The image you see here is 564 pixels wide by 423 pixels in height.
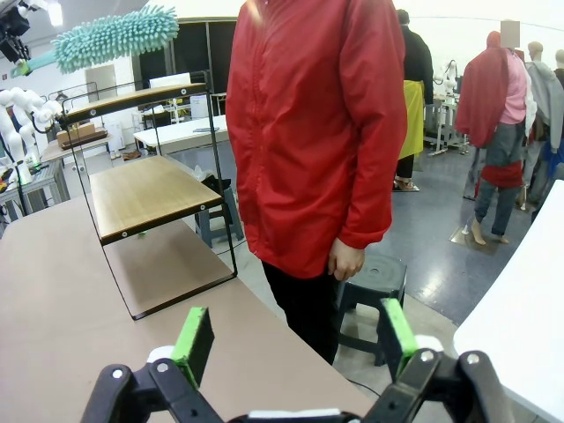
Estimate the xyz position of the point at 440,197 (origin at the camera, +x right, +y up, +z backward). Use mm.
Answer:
(1502, 216, -2765)

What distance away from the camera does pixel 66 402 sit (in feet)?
1.050

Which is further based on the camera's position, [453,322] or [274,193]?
[453,322]

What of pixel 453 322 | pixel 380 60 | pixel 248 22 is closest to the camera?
pixel 380 60

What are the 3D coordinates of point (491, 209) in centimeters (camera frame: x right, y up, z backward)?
(190.7, 10.3, -246.2)

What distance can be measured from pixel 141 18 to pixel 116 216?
1.492 ft

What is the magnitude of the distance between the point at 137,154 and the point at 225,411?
218.38 inches

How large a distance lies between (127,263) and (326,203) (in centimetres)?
44.4

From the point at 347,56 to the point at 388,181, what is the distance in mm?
237

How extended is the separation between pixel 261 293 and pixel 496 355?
151.1 centimetres

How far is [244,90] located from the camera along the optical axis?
674 mm

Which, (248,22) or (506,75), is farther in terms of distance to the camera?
(506,75)

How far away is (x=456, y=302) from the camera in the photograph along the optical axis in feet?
5.105

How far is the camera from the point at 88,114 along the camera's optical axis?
33.7 centimetres

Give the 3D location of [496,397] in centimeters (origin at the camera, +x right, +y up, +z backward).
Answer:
(6.3, -5.2, -6.7)

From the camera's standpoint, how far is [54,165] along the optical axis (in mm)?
2152

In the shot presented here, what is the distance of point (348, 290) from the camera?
1225 mm

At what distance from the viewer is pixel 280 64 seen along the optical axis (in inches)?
21.90

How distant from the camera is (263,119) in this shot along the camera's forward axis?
63.1 centimetres

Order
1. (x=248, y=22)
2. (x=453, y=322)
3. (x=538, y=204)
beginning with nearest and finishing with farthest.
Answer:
(x=248, y=22) < (x=453, y=322) < (x=538, y=204)

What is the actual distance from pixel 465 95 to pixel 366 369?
1.769 meters

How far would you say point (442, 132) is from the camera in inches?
165.04

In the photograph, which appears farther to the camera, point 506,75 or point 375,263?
point 506,75
